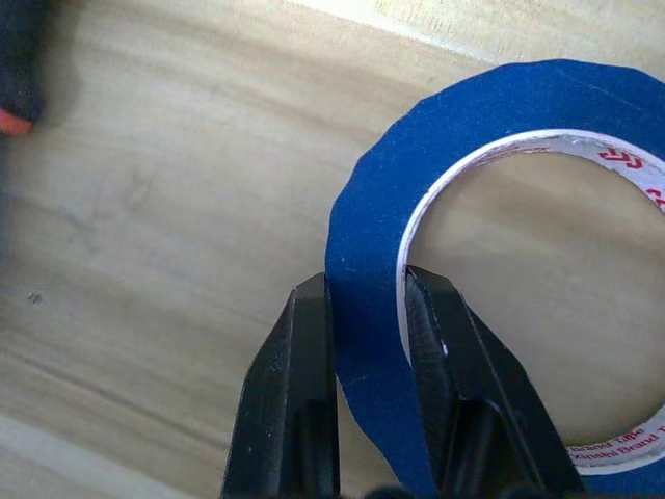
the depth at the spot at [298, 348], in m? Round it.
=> Somewhere near 0.07 m.
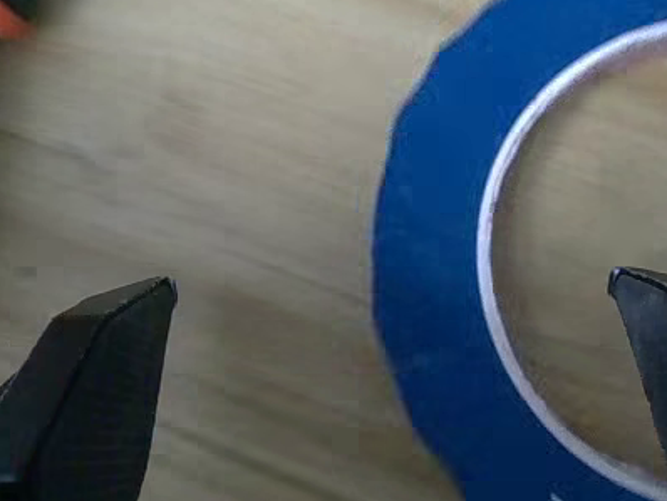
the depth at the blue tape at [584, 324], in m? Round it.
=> Somewhere near 0.11 m.
